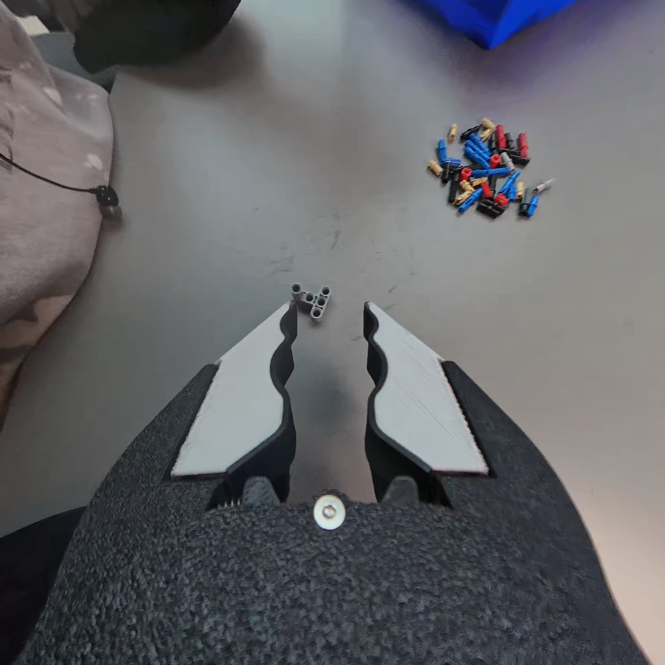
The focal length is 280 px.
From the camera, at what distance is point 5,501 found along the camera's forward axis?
0.494ft

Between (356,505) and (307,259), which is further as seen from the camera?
(307,259)

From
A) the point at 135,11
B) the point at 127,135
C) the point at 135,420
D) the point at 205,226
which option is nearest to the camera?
the point at 135,420

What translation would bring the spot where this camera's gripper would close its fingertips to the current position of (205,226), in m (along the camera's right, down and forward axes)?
(-0.091, -0.062, 0.048)

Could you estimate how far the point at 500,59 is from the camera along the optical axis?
252 mm

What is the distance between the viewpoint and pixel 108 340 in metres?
0.18

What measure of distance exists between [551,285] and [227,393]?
0.21 metres

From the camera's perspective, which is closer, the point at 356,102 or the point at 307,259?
the point at 307,259

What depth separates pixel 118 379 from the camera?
16.9 centimetres

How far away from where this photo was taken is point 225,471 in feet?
0.20

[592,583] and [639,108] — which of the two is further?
[639,108]

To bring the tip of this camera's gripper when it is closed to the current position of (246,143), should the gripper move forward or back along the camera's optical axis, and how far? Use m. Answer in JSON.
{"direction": "forward", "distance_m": 0.071}

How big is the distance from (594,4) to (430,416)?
1.515ft

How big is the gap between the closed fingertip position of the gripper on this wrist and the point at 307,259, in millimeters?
58

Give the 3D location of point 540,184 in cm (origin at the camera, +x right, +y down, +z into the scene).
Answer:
(15.4, -11.0, 20.7)

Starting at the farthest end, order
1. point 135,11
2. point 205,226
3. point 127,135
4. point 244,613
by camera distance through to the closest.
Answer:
point 135,11 > point 127,135 > point 205,226 > point 244,613

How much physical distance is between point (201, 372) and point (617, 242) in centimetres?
27.8

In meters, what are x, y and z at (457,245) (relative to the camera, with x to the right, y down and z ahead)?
(0.088, -0.061, 0.198)

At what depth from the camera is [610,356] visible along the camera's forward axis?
17.5cm

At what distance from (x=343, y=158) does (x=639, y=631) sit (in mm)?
326

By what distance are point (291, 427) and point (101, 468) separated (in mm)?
154

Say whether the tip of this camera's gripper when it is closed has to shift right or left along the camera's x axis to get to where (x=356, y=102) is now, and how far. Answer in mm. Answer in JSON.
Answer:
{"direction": "right", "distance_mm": 20}

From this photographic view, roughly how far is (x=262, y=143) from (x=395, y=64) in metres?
0.15

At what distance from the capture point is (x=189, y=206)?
0.675ft

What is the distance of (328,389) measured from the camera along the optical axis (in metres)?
0.17

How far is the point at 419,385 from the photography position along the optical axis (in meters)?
0.09

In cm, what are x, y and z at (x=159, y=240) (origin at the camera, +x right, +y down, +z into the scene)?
(-12.2, -6.5, 19.7)
